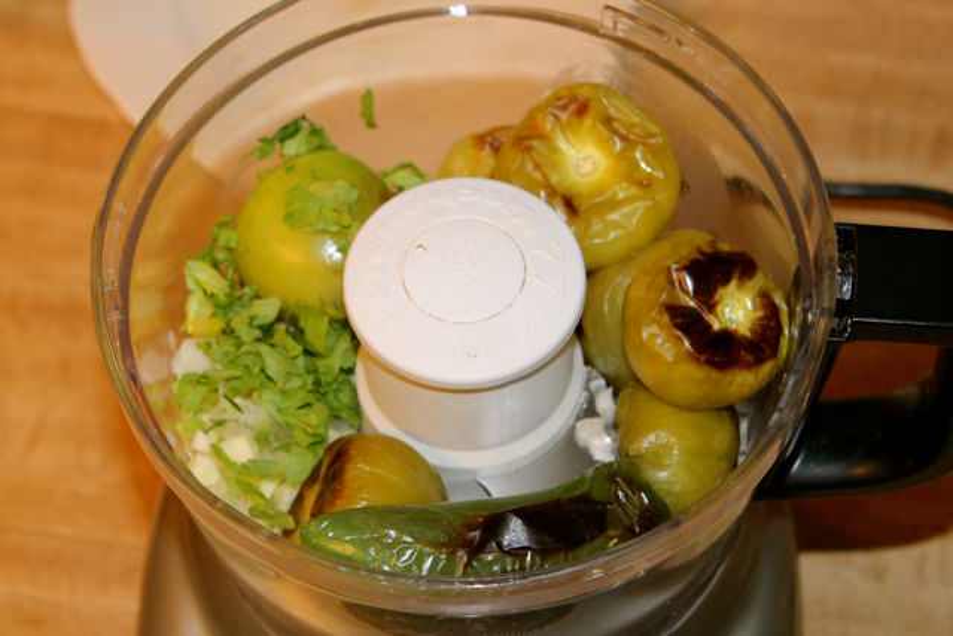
<question>Nearer to camera: the whole green tomatillo at column 306, row 228, or the roasted green chile pepper?</question>
<answer>roasted green chile pepper</answer>
<question>Need the green herb leaf at column 295, row 140's length. Give it in inches.</question>
<answer>0.8</answer>
<question>Tell me how long the roasted green chile pepper is, end to end. Give it in inches.</question>
<answer>3.2</answer>
<question>How far does the camera sit from the green herb leaf at column 295, row 140 in inches?</question>
<answer>14.5</answer>
